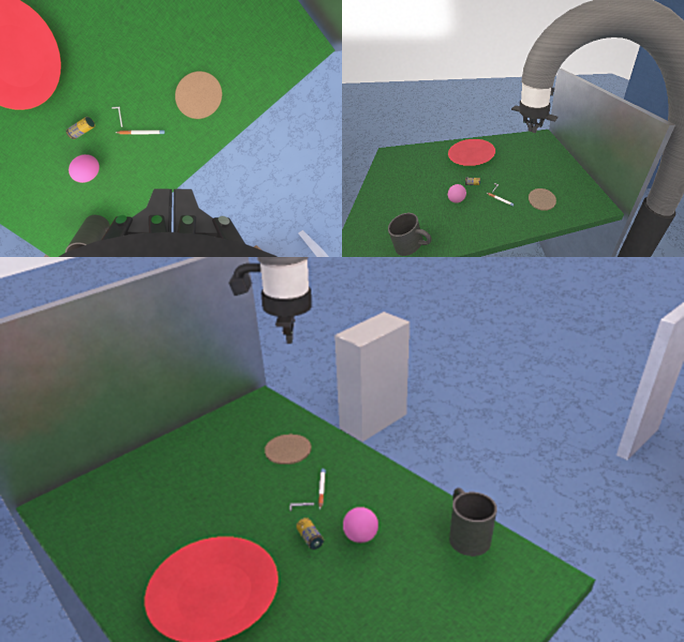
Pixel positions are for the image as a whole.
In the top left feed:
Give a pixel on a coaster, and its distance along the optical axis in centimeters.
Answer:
(198, 94), 33.6 centimeters

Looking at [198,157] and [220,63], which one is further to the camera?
[198,157]

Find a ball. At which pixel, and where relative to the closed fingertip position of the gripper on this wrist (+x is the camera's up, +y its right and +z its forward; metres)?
(83,168), offset (-0.039, -0.171, 0.236)

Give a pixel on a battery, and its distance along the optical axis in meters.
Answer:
[80, 128], 0.339 meters

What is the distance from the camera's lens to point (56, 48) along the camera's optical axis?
1.002 feet

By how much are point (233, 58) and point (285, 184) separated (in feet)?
4.685

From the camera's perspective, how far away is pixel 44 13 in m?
0.310

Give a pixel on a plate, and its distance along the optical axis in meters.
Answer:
(26, 57), 0.327 meters

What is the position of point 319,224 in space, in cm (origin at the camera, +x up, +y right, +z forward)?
(-81.2, 126.0, 145.2)

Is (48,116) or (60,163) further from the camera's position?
(60,163)

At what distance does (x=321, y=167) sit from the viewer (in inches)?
51.65

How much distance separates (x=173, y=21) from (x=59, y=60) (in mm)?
219

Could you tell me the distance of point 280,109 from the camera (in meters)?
1.204

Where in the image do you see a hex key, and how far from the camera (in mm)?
[120,114], 352 mm

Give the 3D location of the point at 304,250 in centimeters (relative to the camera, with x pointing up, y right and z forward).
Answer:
(-108.5, 119.4, 152.9)

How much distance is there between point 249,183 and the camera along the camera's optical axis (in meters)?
1.367

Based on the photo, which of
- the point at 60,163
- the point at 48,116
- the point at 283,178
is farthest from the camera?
the point at 283,178

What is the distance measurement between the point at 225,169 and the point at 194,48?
3.899 feet

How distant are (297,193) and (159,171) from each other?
59.15 inches

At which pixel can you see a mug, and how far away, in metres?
(89, 232), 0.378 metres

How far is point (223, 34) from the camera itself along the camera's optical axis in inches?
12.22

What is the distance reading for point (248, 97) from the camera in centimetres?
33.9

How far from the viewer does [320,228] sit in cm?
146.1
